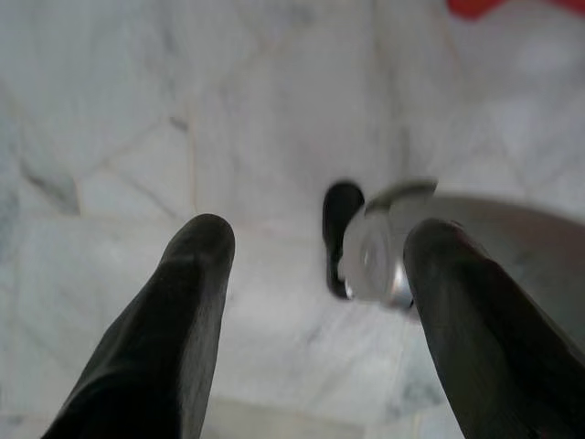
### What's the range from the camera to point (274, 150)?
roughly 618 mm

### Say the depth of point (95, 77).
roughly 601 mm

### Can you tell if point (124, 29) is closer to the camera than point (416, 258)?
no

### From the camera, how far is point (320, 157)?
roughly 619 mm

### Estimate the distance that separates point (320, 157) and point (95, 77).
roughly 389 mm

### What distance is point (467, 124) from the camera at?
roughly 613 mm

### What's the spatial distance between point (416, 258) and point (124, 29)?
roughly 661 mm

